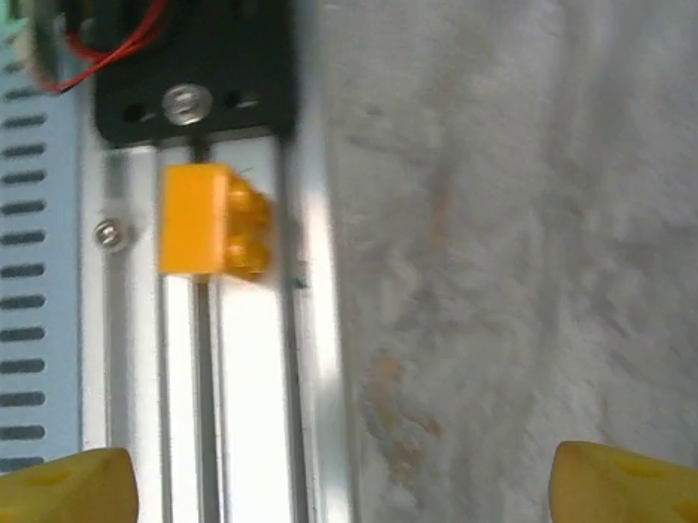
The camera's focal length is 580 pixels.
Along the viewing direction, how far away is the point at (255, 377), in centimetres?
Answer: 18.2 cm
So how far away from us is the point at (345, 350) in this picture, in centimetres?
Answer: 18.3 cm
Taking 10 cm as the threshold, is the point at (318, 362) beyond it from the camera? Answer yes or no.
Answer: yes
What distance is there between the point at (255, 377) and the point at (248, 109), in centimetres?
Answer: 8.6 cm
